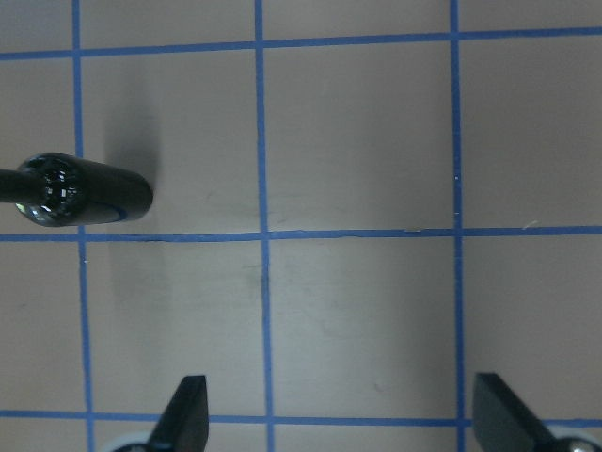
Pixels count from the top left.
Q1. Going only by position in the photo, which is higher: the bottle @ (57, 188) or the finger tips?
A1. the bottle @ (57, 188)

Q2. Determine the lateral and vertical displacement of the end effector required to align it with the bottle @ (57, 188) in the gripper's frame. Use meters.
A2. left 0.238 meters, then up 0.068 meters

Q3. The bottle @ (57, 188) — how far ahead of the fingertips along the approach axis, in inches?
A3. 9.7 inches

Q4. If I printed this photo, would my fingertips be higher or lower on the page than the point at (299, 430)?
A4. higher

